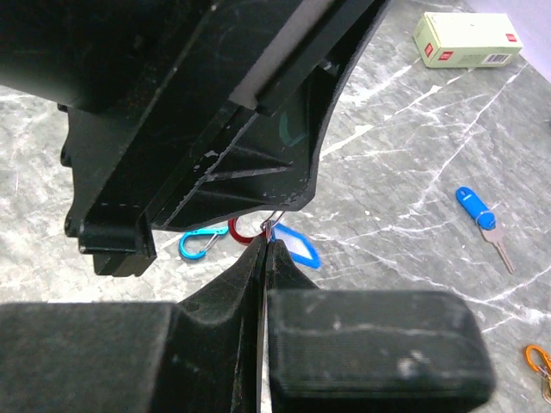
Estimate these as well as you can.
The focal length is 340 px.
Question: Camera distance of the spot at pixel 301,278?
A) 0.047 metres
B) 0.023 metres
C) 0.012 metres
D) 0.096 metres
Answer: D

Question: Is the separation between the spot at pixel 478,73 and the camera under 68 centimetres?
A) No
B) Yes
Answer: B

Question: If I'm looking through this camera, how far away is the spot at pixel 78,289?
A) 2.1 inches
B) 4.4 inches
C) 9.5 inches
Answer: C

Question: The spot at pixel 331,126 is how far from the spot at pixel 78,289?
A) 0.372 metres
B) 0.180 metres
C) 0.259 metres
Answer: C

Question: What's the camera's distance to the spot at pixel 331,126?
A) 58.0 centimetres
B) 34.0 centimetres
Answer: B

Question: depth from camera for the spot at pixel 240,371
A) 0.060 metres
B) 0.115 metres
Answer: A

